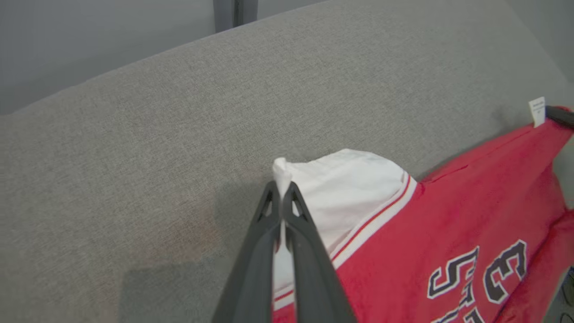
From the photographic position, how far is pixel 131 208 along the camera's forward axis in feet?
0.508

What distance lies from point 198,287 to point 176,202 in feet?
0.206

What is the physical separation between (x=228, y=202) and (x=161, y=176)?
0.053 meters

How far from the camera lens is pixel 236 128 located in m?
0.194

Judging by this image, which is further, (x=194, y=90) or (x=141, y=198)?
(x=194, y=90)

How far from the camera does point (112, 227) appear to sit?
5.85 inches

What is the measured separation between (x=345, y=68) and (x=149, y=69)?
20.0cm

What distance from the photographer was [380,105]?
240 mm

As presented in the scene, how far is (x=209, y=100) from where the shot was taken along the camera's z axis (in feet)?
0.645

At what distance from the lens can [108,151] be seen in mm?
163

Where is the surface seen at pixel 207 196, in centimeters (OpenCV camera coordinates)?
(-6.1, 1.9, 17.0)

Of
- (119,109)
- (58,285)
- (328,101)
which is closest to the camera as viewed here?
(58,285)

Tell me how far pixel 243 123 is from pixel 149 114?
77 mm

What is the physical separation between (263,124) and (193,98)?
6.6cm

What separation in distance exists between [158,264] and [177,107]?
12.6 cm

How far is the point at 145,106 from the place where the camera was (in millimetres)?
181

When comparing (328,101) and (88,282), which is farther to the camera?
(328,101)

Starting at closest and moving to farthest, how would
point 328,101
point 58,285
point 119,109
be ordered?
1. point 58,285
2. point 119,109
3. point 328,101

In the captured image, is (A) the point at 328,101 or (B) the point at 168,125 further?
(A) the point at 328,101

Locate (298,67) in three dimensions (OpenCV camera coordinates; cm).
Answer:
(1.2, -11.4, 23.6)

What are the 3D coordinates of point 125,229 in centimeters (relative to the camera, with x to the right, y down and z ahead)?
(-11.2, 4.0, 15.0)

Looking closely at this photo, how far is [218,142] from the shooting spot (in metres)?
0.186

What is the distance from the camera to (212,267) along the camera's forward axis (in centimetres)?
15.7
